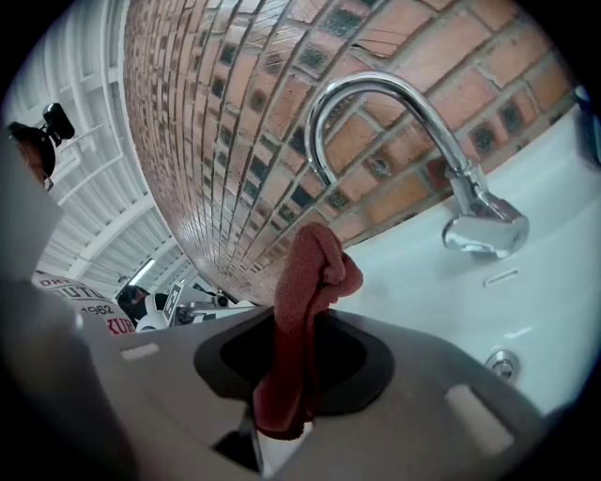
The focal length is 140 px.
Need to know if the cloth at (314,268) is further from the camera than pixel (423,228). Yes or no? no
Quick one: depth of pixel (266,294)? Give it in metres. About 1.148 metres from the camera.
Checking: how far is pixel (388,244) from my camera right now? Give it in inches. It's about 10.0 inches away.
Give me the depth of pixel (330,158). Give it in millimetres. About 224 millimetres.
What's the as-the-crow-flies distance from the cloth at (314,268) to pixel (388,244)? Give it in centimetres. I'd say 22.7 centimetres.
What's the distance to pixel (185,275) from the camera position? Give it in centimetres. 386.8 centimetres or so.
